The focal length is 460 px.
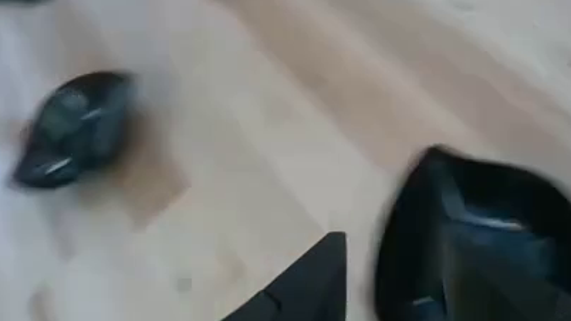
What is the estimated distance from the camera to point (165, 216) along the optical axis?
287 millimetres

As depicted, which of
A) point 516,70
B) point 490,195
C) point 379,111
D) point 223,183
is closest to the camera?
point 490,195

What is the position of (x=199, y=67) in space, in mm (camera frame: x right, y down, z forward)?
(-54, -60, 313)

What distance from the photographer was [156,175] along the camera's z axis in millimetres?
301

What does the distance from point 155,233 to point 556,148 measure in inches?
8.77

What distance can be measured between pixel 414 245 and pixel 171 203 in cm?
15.9

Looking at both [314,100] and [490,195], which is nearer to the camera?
[490,195]

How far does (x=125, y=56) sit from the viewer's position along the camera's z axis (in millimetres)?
356

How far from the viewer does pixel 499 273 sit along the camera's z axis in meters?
0.078

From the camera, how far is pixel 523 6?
0.217 meters

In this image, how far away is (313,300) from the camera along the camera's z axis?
0.072 meters

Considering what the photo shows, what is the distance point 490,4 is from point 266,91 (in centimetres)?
13.3

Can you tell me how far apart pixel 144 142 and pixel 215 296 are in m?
0.118

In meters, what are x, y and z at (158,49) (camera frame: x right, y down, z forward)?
(-0.087, -0.078, 0.341)

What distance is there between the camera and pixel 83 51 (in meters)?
0.387

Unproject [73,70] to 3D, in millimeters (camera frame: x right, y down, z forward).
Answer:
(-162, -70, 386)

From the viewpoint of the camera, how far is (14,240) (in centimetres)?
34.8

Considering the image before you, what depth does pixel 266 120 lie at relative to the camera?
10.76 inches

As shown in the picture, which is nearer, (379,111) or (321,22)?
(379,111)

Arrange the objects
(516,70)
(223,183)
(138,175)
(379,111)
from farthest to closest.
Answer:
(138,175), (223,183), (379,111), (516,70)

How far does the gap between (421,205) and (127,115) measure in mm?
219

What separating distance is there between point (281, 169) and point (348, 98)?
0.053 metres
